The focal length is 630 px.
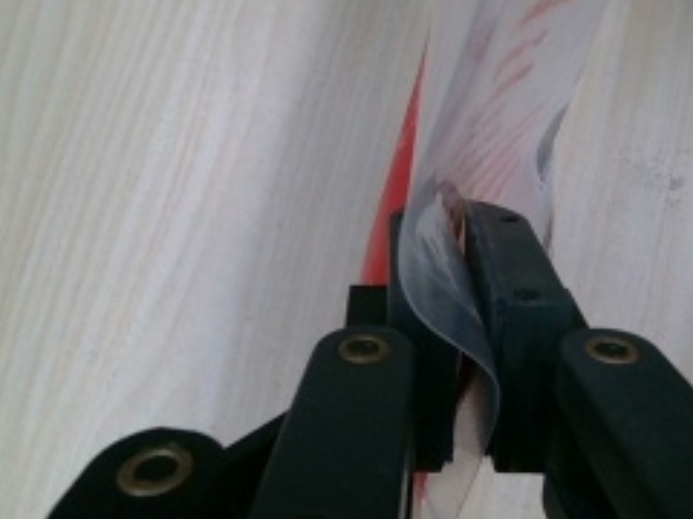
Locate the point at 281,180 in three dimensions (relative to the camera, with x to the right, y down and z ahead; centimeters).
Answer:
(-2.5, -3.2, 25.7)

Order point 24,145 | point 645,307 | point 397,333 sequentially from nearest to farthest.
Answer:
point 397,333 < point 645,307 < point 24,145

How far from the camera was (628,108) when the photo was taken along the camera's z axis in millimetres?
239

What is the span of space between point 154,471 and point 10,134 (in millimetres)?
261

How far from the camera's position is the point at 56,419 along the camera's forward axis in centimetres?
25.0

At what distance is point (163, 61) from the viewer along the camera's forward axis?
277 millimetres

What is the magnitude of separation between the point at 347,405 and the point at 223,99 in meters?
0.224

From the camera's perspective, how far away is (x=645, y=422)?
60 mm

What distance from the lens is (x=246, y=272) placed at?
250mm

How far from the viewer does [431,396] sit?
0.084 meters

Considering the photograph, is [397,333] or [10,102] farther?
[10,102]

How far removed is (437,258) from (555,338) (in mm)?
24

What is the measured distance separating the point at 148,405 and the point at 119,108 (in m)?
0.125

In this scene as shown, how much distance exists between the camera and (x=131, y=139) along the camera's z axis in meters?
0.271

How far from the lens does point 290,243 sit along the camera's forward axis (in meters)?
0.250

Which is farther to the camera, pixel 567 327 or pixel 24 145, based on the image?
pixel 24 145

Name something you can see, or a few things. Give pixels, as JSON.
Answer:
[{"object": "film", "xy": [524, 41]}]

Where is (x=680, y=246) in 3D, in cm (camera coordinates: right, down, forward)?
(12.6, -0.5, 22.4)
